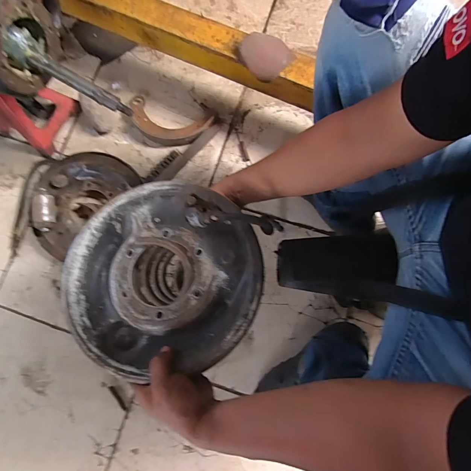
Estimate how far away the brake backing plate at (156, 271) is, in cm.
41.1
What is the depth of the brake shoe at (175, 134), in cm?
78.4
